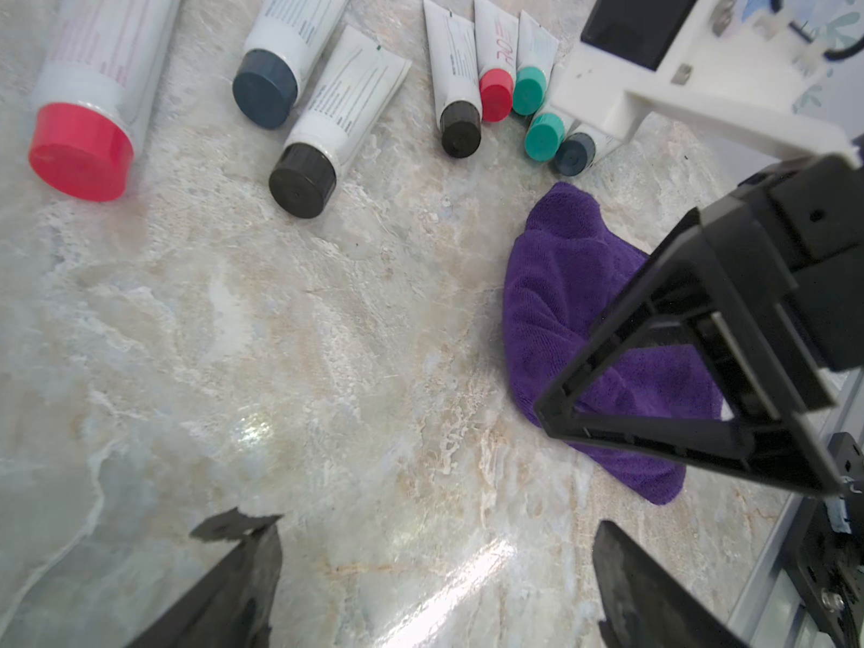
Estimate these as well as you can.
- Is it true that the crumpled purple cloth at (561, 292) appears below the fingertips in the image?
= no
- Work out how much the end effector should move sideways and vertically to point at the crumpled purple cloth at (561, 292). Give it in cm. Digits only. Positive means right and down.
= 7.5, -0.2
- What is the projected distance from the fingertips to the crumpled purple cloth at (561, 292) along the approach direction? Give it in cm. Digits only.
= 15.0
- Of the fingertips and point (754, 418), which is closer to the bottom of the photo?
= the fingertips
